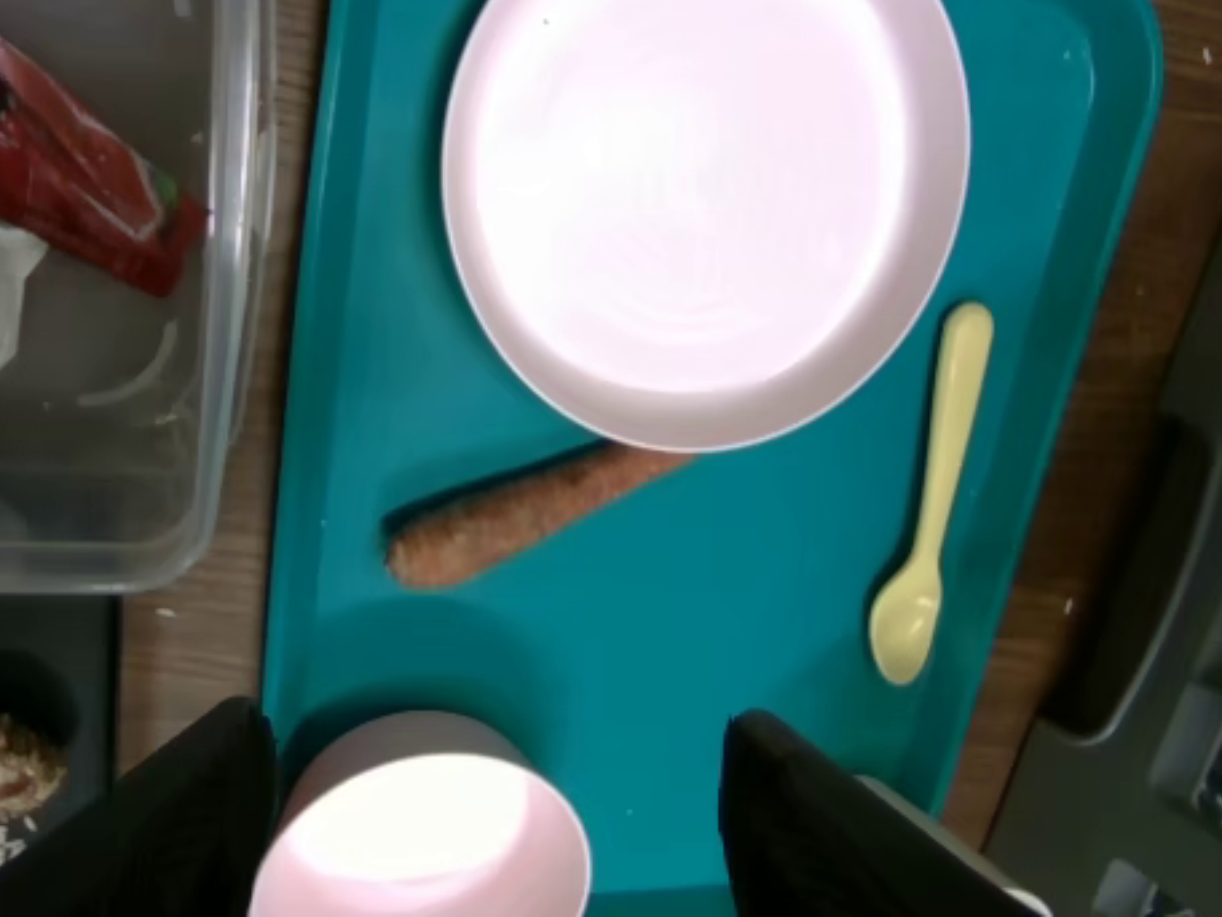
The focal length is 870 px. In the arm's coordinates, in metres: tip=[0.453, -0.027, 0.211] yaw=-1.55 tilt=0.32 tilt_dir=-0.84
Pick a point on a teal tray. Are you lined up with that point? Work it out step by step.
Teal tray: pixel (679, 618)
Where the gripper would land: (347, 383)
Gap right in the picture: about 0.128 m
Gap up in the picture: about -0.101 m
Picture right, in the arm's axes = (cos(yaw), sin(yaw)) = (cos(-1.55), sin(-1.55)) = (0.021, -1.000)
Picture up, in the arm's axes = (-sin(yaw), cos(yaw)) = (1.000, 0.021)
Move = gap right * picture right + gap up * picture up = 0.128 * (0.021, -1.000) + (-0.101) * (1.000, 0.021) = (-0.098, -0.130) m
Goal = tip + move = (0.453, -0.027) + (-0.098, -0.130) = (0.355, -0.157) m
Length of the move = sqrt((-0.098)^2 + (-0.130)^2) = 0.163 m
Lined up (within 0.02 m)? 0.163 >= 0.02, so no
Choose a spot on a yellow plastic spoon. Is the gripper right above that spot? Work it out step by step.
Yellow plastic spoon: pixel (907, 607)
Where the gripper would land: (347, 383)
Gap right in the picture: about 0.226 m
Gap up in the picture: about -0.102 m
Picture right, in the arm's axes = (cos(yaw), sin(yaw)) = (cos(-1.55), sin(-1.55)) = (0.021, -1.000)
Picture up, in the arm's axes = (-sin(yaw), cos(yaw)) = (1.000, 0.021)
Move = gap right * picture right + gap up * picture up = 0.226 * (0.021, -1.000) + (-0.102) * (1.000, 0.021) = (-0.097, -0.228) m
Goal = tip + move = (0.453, -0.027) + (-0.097, -0.228) = (0.356, -0.255) m
Length of the move = sqrt((-0.097)^2 + (-0.228)^2) = 0.248 m
Lined up (within 0.02 m)? 0.248 >= 0.02, so no
